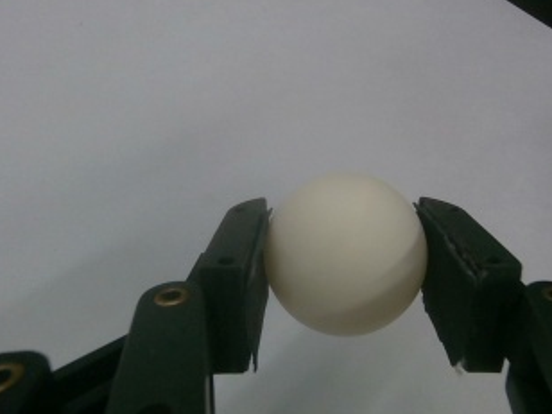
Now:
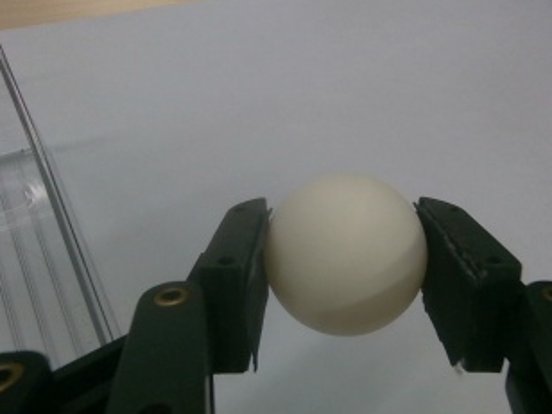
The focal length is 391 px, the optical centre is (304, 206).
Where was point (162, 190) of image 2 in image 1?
out of view
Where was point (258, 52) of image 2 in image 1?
[110, 49]
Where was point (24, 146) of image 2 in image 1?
out of view
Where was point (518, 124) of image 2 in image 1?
[433, 112]
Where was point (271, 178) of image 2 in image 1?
[109, 210]
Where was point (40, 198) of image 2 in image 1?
out of view
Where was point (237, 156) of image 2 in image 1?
[62, 185]
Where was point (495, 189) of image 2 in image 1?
[407, 192]
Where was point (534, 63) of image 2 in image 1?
[450, 43]
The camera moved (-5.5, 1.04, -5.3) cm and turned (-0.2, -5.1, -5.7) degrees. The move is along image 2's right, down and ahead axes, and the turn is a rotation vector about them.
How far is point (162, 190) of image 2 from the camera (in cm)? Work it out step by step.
In image 1: out of view, so can't triangulate
Estimated depth ≈ 22.5 cm
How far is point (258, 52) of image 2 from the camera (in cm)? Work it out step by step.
In image 1: (110, 49)
Lens distortion: small
With the camera's turn undone = (110, 49) rotated by (0.2, 5.1, 5.7) degrees = (167, 37)
Disparity in x = 167 − 258 = -91 px
Pixels from centre = 167 − 304 = -137 px
Depth = (focal length × move right − pixels from centre × move ahead) ÷ disparity = (391 × (-5.5) − (-137) × (-5.3)) ÷ (-91) = (-2150.5 − 726.1) ÷ (-91) = -2876.6 ÷ (-91) = 31.6 cm
